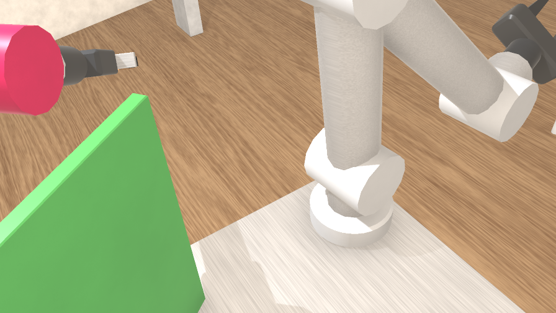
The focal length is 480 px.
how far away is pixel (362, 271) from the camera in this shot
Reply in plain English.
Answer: 0.585 m, roughly.
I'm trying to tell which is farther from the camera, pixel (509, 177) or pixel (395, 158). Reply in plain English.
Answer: Pixel (509, 177) is the farther one.
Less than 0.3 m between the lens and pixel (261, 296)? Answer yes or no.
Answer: No.
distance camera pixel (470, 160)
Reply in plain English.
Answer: Around 1.763 m.
